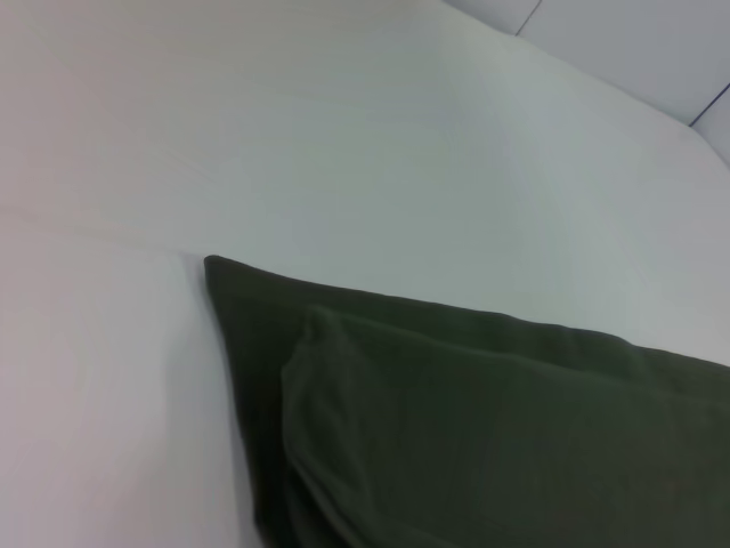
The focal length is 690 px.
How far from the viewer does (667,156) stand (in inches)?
35.63

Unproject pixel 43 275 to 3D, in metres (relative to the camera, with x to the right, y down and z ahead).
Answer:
(-0.123, -0.001, 0.276)

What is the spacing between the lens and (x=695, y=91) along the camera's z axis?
3.456 feet

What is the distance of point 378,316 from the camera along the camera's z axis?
1.186ft

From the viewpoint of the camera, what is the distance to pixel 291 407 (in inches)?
11.35

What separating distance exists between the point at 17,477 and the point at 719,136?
110.4 cm

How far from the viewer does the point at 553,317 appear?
46.2 centimetres

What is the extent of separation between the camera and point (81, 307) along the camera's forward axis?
0.274 metres

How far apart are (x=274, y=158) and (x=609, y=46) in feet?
2.345

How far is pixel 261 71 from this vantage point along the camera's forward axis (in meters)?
0.491

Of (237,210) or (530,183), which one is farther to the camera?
(530,183)

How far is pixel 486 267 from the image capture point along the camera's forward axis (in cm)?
46.4

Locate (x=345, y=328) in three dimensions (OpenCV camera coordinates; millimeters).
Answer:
(-6, 24, 336)

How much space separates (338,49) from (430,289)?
10.87 inches

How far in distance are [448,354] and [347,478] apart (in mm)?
108

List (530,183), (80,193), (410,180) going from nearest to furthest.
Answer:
1. (80,193)
2. (410,180)
3. (530,183)

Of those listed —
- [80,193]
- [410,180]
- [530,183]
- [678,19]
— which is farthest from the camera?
[678,19]

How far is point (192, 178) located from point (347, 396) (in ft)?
0.480

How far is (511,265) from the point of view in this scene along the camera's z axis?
0.484 metres

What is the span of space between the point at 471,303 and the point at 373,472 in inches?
6.43

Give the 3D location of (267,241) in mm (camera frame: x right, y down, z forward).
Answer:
(-47, -19, 363)

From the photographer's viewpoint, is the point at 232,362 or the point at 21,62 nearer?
the point at 232,362

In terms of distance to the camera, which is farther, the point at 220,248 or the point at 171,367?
the point at 220,248
